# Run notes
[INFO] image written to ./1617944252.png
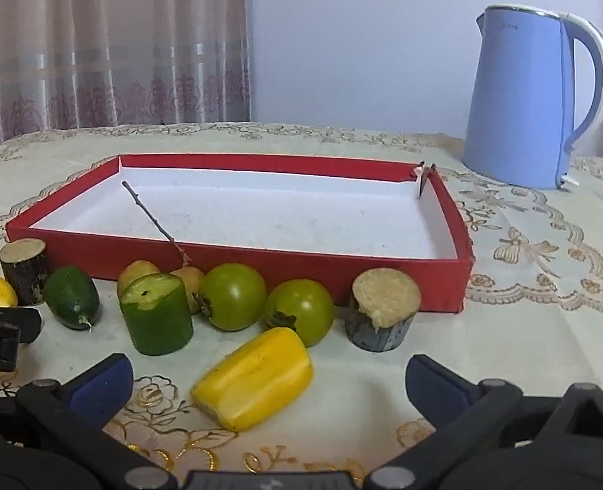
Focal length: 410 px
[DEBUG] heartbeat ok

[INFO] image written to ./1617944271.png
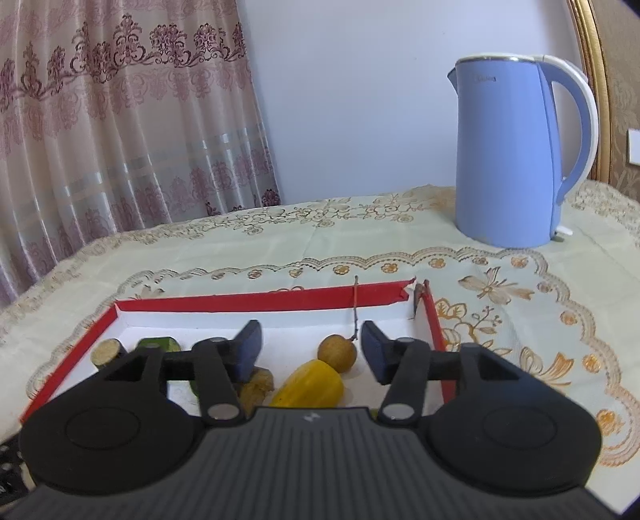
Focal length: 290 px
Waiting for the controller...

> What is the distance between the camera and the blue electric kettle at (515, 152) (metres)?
approx. 0.266m
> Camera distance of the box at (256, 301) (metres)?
approx. 0.255m
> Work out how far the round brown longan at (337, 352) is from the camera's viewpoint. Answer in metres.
approx. 0.190m
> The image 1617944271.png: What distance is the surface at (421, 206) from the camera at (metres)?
approx. 0.463m
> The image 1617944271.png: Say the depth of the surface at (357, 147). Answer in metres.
approx. 1.114m
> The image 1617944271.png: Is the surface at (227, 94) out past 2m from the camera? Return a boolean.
false
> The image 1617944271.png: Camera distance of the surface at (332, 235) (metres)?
approx. 0.425m
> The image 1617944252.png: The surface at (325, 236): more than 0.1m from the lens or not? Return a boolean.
true
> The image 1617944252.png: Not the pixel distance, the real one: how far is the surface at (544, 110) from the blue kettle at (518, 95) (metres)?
approx. 0.038m
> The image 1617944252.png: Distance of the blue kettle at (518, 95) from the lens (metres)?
approx. 0.452m
